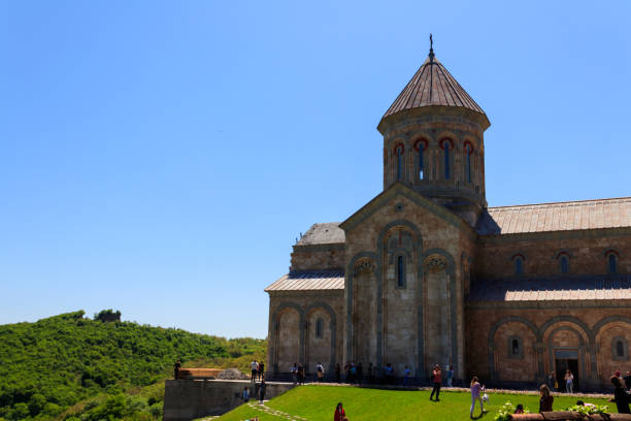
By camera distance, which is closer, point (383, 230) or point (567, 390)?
point (567, 390)

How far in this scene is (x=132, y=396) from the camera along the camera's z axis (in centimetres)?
4809

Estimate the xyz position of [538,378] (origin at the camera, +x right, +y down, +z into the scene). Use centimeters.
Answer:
(1041, 781, 2602)

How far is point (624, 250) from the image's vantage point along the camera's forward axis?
27.9 metres

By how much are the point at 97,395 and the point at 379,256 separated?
38999 mm

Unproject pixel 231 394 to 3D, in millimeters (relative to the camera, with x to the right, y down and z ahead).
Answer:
(-4298, 9413, 28531)

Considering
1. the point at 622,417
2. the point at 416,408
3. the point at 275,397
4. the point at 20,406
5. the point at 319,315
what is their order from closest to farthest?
the point at 622,417
the point at 416,408
the point at 275,397
the point at 319,315
the point at 20,406

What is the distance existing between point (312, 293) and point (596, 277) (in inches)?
600

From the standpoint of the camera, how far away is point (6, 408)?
53156mm

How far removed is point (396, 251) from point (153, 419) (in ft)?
86.0

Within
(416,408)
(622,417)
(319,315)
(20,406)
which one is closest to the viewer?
(622,417)

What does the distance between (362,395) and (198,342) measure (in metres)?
55.2

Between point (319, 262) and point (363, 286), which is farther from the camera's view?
point (319, 262)

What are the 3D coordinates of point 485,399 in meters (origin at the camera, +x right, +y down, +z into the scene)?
(5.88, 6.56, 19.34)

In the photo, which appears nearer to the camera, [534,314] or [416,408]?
[416,408]

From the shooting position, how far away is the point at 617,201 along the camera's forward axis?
30453mm

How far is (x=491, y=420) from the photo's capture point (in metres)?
17.8

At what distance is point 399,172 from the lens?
34094mm

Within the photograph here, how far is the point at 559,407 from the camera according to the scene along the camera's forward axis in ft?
62.2

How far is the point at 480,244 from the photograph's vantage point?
31.1 meters

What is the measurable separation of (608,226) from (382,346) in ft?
43.0

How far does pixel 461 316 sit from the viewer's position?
2702 cm

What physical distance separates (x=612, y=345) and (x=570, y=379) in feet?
11.5
